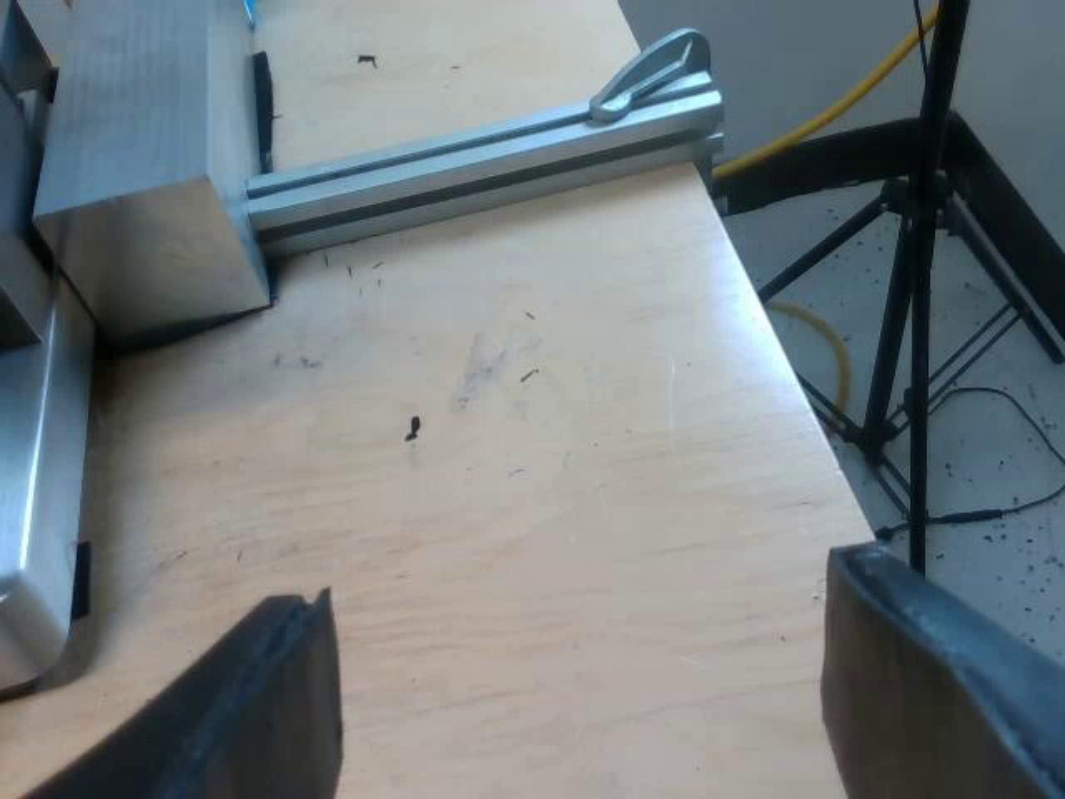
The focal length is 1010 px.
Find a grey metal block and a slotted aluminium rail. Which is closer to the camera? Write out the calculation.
Grey metal block: pixel (133, 150), depth ≈ 45.0 cm
Slotted aluminium rail: pixel (483, 167), depth ≈ 50.2 cm
Depths: 45.0 < 50.2
Answer: grey metal block
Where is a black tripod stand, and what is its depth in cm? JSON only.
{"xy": [907, 283], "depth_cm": 102.2}
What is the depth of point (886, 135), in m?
1.586
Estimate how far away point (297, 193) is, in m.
0.500
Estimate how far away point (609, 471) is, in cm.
40.9
